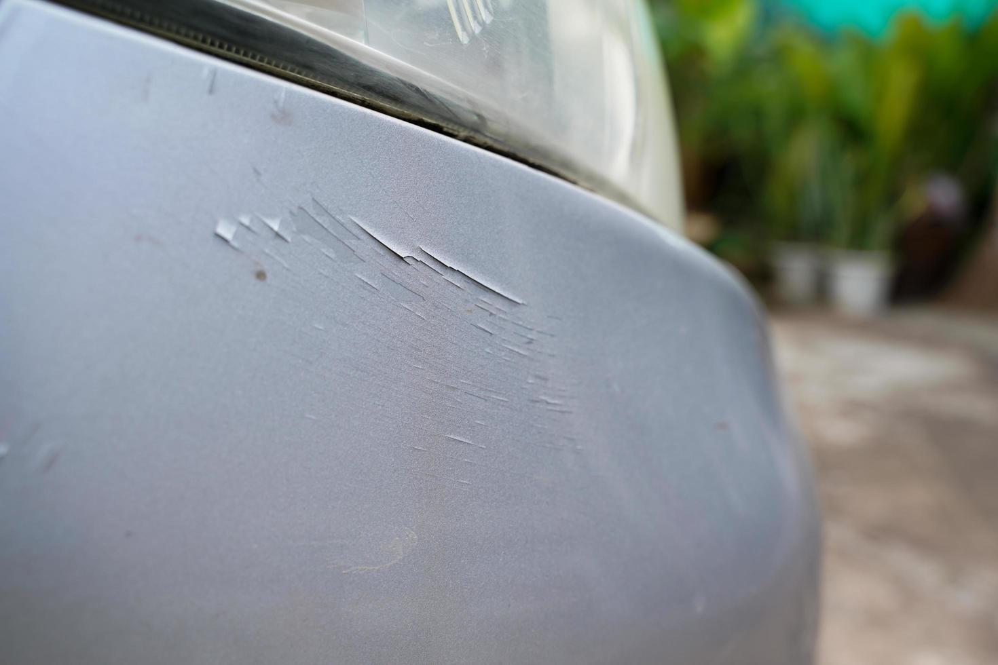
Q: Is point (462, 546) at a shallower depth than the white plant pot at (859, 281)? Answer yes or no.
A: yes
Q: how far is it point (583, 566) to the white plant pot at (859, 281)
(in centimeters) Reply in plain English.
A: The distance from point (583, 566) to the white plant pot at (859, 281) is 267.9 cm.
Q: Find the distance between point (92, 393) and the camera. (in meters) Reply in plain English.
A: From the lens, point (92, 393) is about 1.342 m away.
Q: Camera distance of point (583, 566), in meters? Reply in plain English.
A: Looking through the camera, point (583, 566) is about 1.414 m away.
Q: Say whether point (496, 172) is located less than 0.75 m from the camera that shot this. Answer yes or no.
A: no
